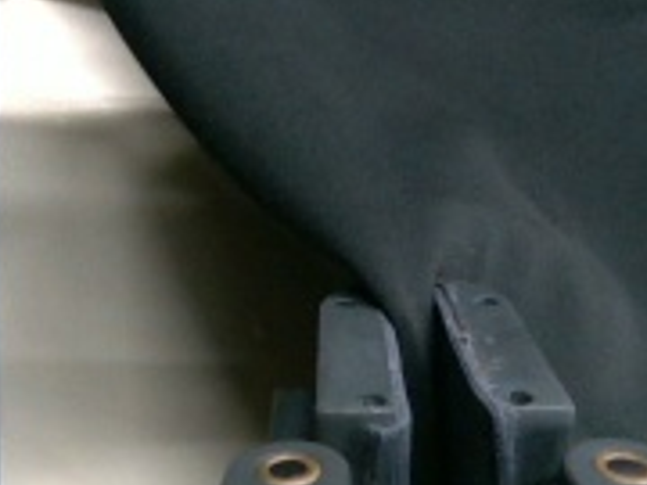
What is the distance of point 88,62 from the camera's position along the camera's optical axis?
244mm

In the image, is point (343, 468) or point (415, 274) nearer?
point (343, 468)

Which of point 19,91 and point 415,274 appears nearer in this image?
point 415,274

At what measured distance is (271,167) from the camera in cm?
11.7

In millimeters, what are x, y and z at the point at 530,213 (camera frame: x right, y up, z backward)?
(40, 5, -151)

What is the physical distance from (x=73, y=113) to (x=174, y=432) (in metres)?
0.099

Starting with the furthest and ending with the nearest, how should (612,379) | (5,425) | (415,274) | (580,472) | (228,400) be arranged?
(228,400), (5,425), (612,379), (415,274), (580,472)

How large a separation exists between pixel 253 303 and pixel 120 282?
0.038 metres

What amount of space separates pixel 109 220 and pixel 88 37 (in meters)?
0.062

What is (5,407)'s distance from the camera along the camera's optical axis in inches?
7.88

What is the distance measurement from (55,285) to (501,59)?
131 millimetres

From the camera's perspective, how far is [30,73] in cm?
23.8

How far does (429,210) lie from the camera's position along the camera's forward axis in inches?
4.93

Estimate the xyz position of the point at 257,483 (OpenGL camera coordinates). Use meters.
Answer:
(-0.006, -0.021, -0.068)

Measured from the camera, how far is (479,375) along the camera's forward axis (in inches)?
3.21

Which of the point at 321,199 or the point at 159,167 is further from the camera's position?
the point at 159,167

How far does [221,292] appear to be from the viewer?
22.9 cm

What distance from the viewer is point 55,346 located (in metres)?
0.210

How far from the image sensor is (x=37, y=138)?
23.1 cm

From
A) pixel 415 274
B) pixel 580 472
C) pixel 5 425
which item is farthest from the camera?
pixel 5 425

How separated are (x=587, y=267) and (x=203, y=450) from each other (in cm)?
11.7

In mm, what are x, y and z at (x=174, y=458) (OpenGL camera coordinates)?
(-40, -59, -210)

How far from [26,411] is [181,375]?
4.1 cm
